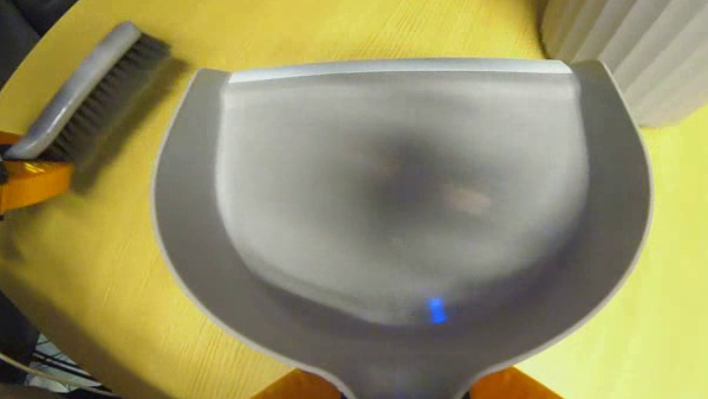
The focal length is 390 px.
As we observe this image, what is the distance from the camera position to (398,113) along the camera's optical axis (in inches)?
6.55

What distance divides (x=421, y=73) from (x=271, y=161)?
0.083m

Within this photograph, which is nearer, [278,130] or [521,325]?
[521,325]

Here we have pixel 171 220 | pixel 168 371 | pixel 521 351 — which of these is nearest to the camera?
pixel 521 351

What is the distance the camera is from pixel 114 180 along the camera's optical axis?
23.0 cm

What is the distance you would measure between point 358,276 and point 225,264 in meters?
0.056

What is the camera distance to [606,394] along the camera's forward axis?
15.1 cm

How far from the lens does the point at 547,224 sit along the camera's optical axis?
14.5cm

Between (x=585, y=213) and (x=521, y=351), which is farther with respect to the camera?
(x=585, y=213)

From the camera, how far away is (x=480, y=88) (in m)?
0.163

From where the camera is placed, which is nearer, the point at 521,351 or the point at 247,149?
the point at 521,351

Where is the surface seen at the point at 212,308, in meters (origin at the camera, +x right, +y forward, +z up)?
(-0.049, 0.117, -0.042)

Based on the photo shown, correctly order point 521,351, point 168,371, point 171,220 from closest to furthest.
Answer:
point 521,351 < point 171,220 < point 168,371

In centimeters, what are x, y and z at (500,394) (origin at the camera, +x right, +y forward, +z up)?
(4.2, 9.4, -6.8)

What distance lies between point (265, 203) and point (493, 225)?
0.100 metres

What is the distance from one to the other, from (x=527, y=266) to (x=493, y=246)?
0.018 m

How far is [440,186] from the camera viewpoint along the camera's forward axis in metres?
0.158

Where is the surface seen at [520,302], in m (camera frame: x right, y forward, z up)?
(0.064, 0.133, -0.047)

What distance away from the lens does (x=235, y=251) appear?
160mm

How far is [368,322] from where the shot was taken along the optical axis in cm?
14.4

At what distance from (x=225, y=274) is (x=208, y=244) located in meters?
0.016

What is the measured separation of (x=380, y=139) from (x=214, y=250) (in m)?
0.090

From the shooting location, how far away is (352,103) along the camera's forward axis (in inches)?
6.68
